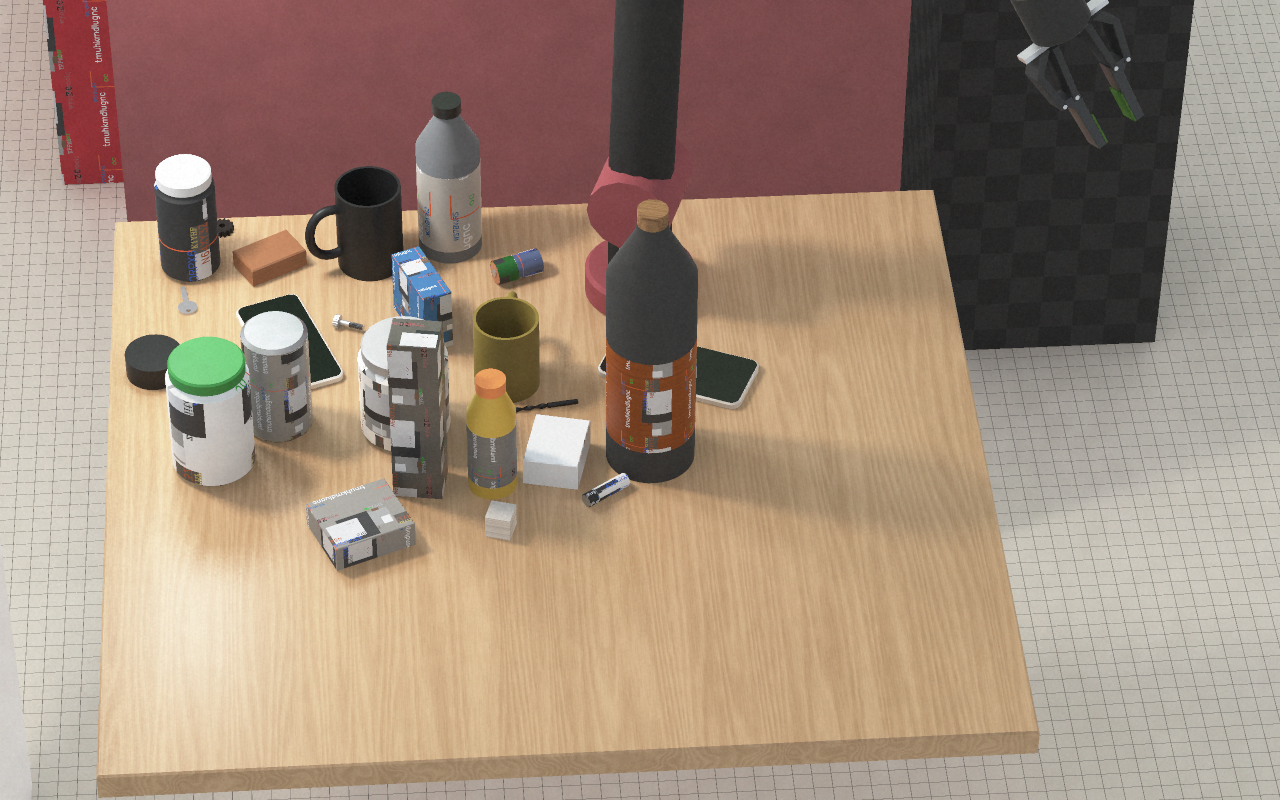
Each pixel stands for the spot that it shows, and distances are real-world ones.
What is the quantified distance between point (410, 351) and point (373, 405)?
15.5cm

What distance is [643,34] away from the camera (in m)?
4.114

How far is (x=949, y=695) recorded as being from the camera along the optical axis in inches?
155.17

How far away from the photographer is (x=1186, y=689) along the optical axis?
16.910ft

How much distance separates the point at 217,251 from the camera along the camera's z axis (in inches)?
172.25

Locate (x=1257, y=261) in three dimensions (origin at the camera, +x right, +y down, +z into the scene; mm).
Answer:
(842, -189, 5764)

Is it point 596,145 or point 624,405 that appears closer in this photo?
point 624,405

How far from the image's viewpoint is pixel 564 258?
4.413 metres

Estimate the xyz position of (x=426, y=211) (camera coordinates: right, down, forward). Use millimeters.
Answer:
(-221, -195, 4371)

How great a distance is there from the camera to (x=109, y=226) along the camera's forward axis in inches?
228.53

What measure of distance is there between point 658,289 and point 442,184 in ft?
1.375

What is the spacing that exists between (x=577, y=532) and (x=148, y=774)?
0.505m

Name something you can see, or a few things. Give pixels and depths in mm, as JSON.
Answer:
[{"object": "battery", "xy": [606, 490], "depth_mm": 4130}, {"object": "box", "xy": [360, 524], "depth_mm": 4067}]

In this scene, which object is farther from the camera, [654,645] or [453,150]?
[453,150]

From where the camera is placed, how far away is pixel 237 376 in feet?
13.363

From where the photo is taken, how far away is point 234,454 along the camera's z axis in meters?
4.124

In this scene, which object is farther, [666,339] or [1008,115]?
[1008,115]

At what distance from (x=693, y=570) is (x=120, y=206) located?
1.980 m
